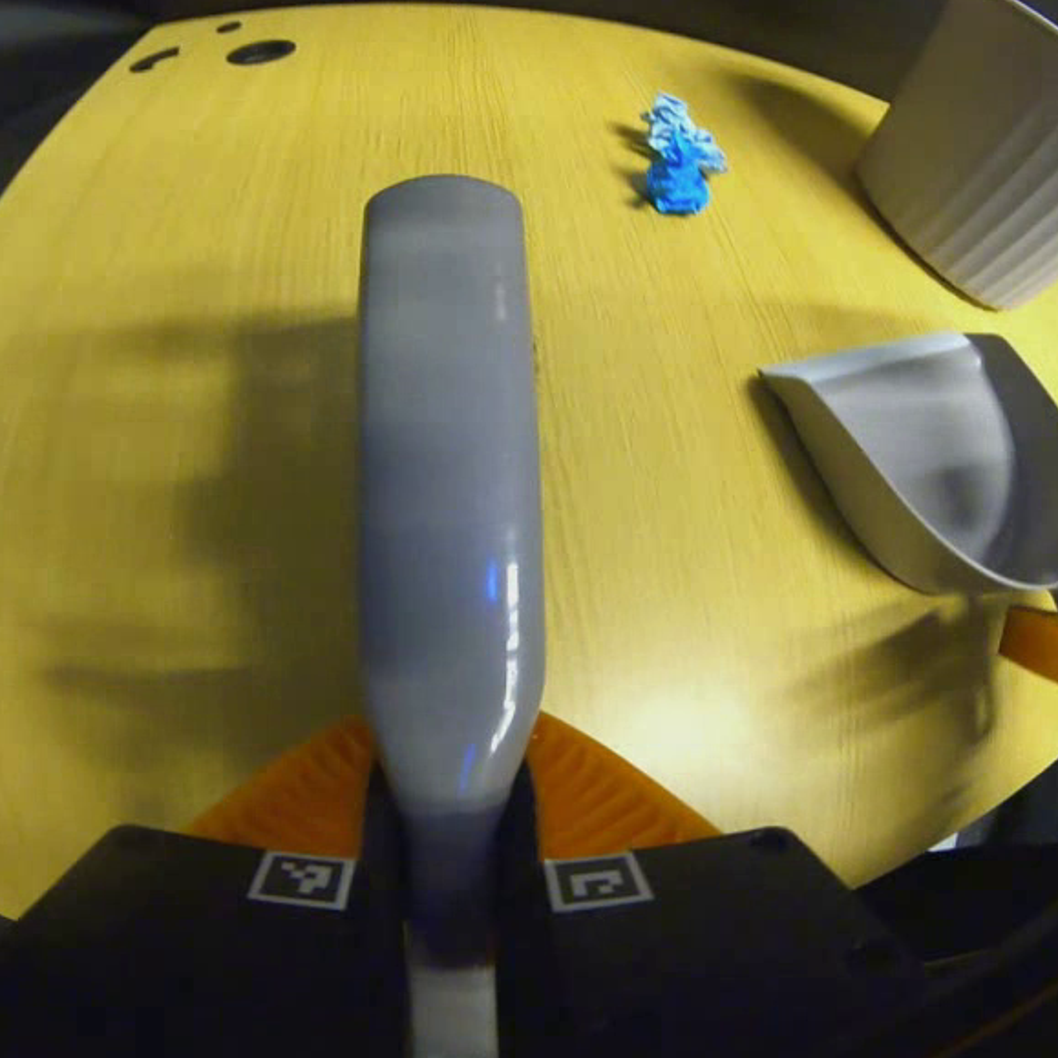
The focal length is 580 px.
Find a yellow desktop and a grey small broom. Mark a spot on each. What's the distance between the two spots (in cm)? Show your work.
Yellow desktop: pixel (110, 382), depth ≈ 20.8 cm
Grey small broom: pixel (450, 455), depth ≈ 10.3 cm
Offset in the image plane ≈ 14.3 cm
Depth offset = 20.8 - 10.3 = 10.5 cm
Distance = √(offset in the image plane² + depth offset²) = √(14.3² + 10.5²) = 17.7 cm
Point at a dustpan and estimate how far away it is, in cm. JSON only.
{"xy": [941, 465], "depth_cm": 22.4}
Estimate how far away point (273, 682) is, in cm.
16.9
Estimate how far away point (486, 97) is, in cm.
30.7
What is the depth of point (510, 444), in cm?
10.5
